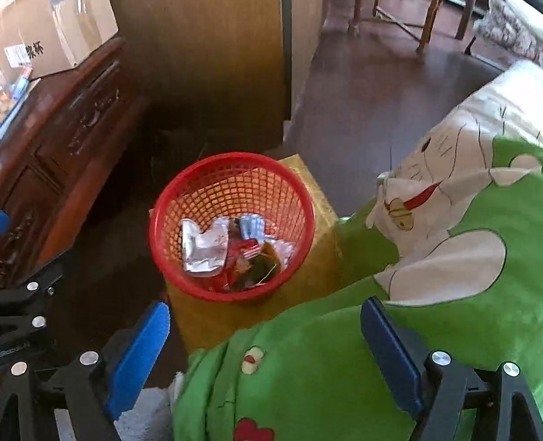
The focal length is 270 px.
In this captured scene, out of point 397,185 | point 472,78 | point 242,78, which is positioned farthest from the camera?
point 472,78

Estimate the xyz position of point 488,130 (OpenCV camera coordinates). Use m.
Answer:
(0.168, -0.071, 0.155)

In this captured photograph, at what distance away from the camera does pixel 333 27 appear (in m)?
1.32

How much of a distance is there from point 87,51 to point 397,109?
3.422ft

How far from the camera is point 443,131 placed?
0.19 meters

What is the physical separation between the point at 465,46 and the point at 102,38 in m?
2.25

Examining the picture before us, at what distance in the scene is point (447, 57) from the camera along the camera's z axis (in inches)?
48.16

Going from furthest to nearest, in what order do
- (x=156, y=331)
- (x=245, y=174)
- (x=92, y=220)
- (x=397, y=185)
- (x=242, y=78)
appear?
1. (x=92, y=220)
2. (x=242, y=78)
3. (x=245, y=174)
4. (x=397, y=185)
5. (x=156, y=331)

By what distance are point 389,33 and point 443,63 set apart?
0.40m

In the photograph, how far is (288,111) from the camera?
72.5 cm

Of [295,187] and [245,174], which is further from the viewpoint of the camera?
[245,174]

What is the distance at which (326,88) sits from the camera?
0.99 metres

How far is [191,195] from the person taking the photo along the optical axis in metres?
0.40

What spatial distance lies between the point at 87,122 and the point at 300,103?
0.71 meters

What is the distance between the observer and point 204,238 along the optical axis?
42.0 cm

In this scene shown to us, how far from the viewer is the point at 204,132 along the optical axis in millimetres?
853

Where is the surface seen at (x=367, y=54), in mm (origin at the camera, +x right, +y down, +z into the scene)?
(491, -850, 1153)

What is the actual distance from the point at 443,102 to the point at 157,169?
120.5cm

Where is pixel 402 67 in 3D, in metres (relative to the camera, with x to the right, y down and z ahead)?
(0.654, -0.762, 1.100)

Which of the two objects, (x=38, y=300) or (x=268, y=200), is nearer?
(x=38, y=300)

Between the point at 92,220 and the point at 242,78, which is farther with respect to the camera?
the point at 92,220

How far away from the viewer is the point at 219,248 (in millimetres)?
396

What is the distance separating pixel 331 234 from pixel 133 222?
0.56m
